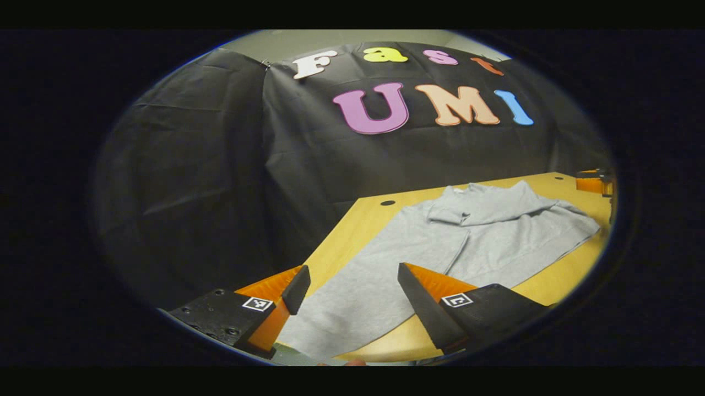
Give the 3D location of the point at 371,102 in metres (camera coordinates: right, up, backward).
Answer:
(0.077, 0.468, -0.610)

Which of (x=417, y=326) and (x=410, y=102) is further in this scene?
(x=410, y=102)

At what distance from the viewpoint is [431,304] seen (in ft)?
0.23

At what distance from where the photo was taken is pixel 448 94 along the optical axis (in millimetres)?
523

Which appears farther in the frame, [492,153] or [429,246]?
[492,153]

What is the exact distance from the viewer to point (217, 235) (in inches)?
17.33

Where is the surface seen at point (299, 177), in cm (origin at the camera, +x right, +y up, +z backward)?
(-23.8, 12.8, -75.2)

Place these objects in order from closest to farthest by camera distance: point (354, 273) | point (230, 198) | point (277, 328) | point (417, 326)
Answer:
point (277, 328), point (417, 326), point (354, 273), point (230, 198)

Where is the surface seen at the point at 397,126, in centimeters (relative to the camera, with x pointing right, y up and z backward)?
(18.0, 34.7, -63.2)

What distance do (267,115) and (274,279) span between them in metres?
0.84

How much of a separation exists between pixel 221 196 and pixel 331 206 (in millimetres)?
472

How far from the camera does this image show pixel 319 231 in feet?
2.71

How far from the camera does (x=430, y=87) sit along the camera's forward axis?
0.52 metres

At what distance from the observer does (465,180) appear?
0.66m

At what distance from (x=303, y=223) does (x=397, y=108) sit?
720 mm

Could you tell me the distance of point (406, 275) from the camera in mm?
123

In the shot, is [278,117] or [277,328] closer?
[277,328]

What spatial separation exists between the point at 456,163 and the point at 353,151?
1.452ft

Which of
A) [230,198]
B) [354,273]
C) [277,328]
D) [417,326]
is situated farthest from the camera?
[230,198]

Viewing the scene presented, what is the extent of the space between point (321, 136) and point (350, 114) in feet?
0.51

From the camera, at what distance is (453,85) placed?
0.50 m

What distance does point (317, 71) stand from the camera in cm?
56.7
